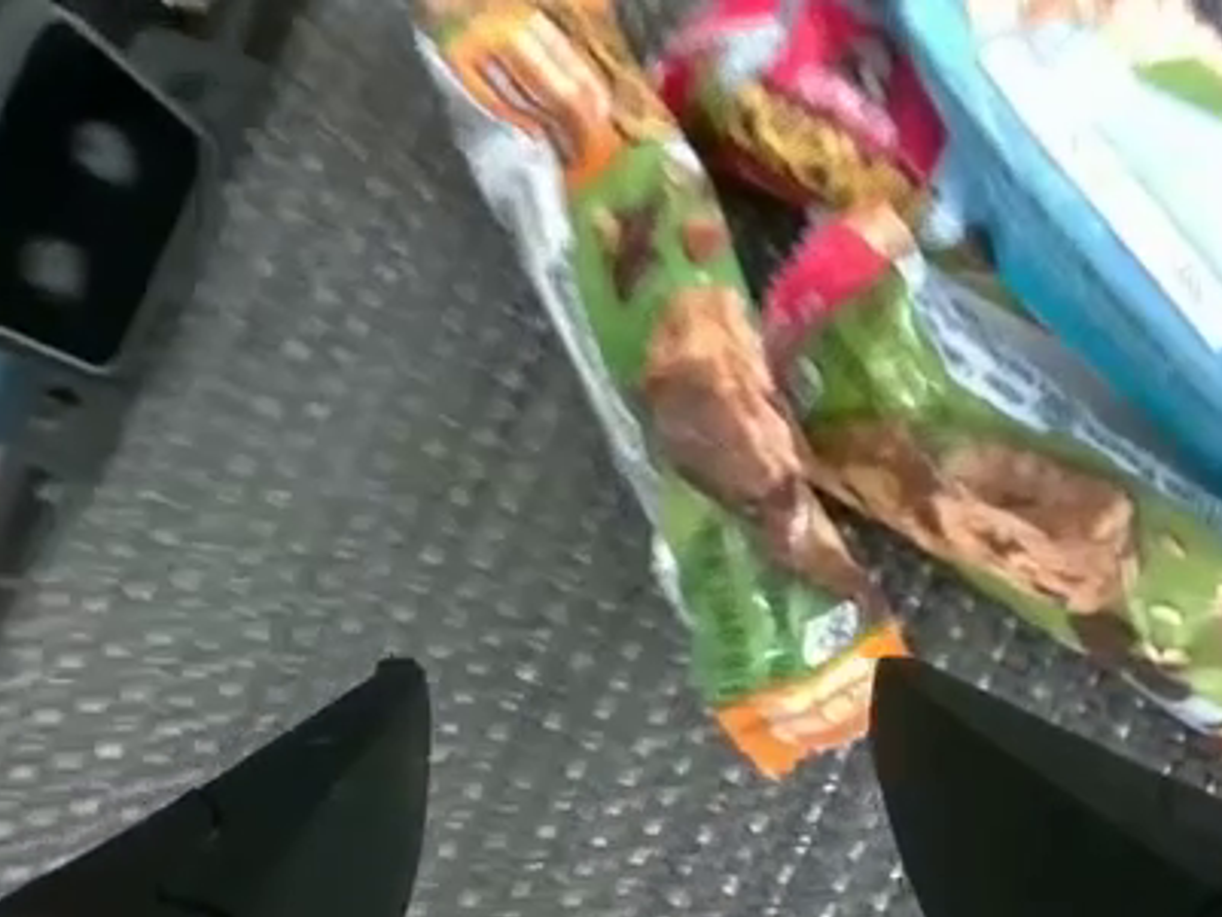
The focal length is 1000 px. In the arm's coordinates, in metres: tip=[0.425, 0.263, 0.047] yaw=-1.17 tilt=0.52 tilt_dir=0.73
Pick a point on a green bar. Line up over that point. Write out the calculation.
Green bar: pixel (806, 708)
Where the gripper would land: (687, 702)
Gap right in the image ≈ 0.014 m
Gap up in the image ≈ 0.000 m
Image right, in the arm's axes = (cos(yaw), sin(yaw)) = (cos(-1.17), sin(-1.17)) = (0.390, -0.921)
Image up, in the arm's axes = (-sin(yaw), cos(yaw)) = (0.921, 0.390)
Move = gap right · image right + gap up · image up = 0.014 · (0.390, -0.921) + 0.000 · (0.921, 0.390) = (0.005, -0.013) m
New position = tip + move = (0.425, 0.263) + (0.005, -0.013) = (0.430, 0.250) m
Length of the move = √(0.005² + (-0.013)²) = 0.014 m
Lined up already (within 0.02 m)? 0.014 < 0.02, so yes
